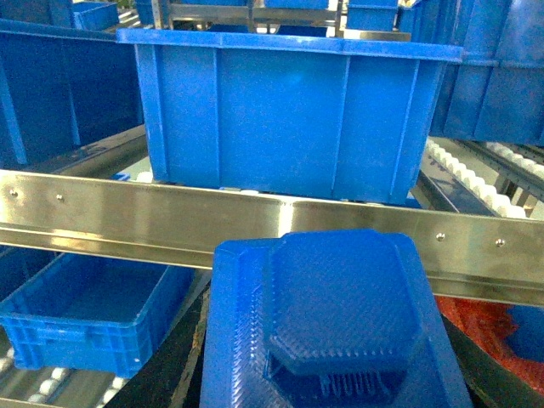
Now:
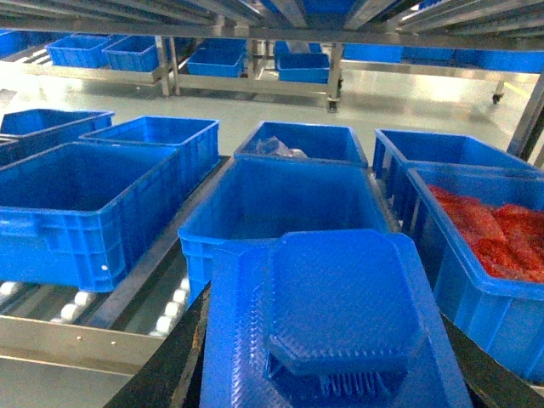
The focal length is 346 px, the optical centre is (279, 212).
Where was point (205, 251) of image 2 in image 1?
hidden
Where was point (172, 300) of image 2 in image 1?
hidden
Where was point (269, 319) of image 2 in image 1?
on the gripper
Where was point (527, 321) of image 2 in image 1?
out of view
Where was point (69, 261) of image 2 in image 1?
[109, 356]
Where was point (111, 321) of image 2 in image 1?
out of view
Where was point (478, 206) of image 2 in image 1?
hidden
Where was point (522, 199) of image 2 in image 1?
hidden
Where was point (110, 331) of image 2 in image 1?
out of view
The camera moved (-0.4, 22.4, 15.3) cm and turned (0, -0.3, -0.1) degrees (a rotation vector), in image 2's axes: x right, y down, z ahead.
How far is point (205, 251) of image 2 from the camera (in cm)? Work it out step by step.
Same point in image 1: hidden, so can't triangulate
Depth ≈ 48.9 cm
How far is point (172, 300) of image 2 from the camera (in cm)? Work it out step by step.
Same point in image 1: hidden, so can't triangulate
Depth ≈ 61.1 cm
